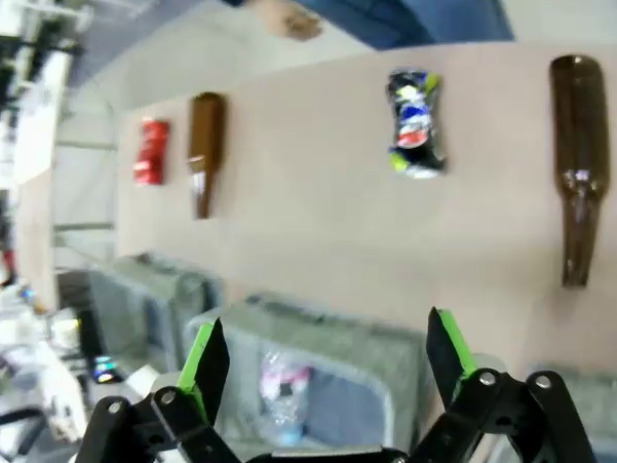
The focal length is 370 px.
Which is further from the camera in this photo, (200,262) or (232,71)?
(232,71)

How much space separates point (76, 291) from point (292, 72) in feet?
6.251

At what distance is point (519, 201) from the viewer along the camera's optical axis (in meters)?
0.305

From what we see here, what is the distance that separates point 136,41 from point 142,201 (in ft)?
8.077

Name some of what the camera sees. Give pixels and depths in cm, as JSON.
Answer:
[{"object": "brown bottle", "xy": [575, 169], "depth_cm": 24.4}, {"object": "dark blue can", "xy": [414, 123], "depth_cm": 33.4}]

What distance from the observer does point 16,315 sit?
1363mm

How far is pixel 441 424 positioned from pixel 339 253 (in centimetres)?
35.3

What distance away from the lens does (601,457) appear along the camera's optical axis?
0.784 ft

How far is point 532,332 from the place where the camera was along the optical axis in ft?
0.982

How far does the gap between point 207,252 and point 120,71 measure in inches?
110.40

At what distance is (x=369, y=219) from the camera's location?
40.7 centimetres

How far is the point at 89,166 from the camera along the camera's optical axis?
96.25 inches

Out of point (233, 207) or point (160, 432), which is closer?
point (160, 432)

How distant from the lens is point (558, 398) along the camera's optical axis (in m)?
0.080

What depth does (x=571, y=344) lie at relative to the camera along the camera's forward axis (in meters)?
0.274

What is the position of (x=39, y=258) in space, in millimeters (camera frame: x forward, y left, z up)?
(1428, 1256, -118)

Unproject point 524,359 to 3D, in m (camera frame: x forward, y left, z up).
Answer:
(0.304, -0.207, -0.123)

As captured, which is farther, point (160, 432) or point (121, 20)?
point (121, 20)
